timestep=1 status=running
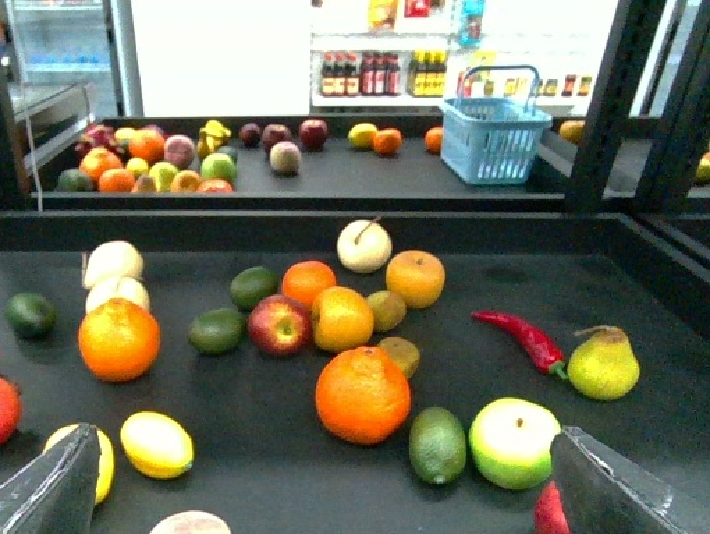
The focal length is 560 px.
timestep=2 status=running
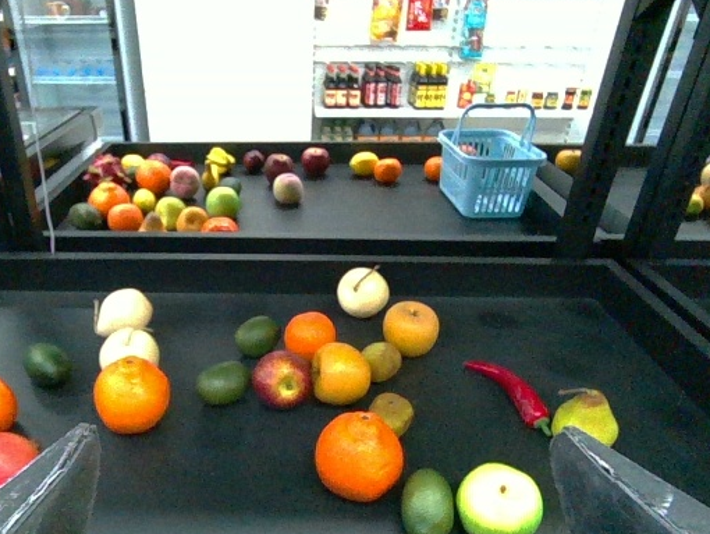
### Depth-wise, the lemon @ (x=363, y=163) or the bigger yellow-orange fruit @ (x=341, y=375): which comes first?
the bigger yellow-orange fruit

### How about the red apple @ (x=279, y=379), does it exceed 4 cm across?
yes

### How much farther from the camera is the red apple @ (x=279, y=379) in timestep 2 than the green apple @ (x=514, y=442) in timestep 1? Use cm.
20.6 cm

